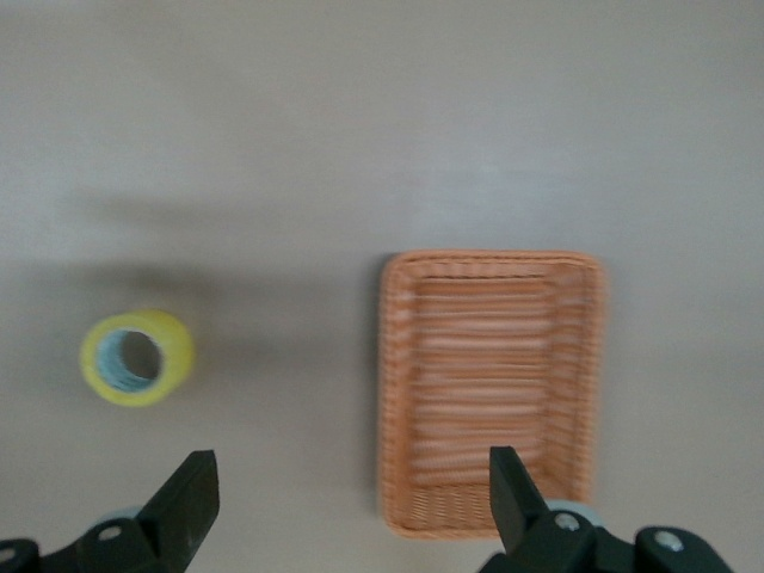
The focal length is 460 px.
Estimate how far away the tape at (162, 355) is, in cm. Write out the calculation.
Physical size ≈ 11.0 cm
Edges: (127, 312), (148, 404)
Size in the image = √((148 - 127)² + (404 - 312)²) = 94 px
Distance = focal length × physical size / size in the image = 460 × 11.0 / 94 = 53.8 cm
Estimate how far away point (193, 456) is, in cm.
13.9
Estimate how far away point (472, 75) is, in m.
0.542
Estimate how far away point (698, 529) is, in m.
0.610
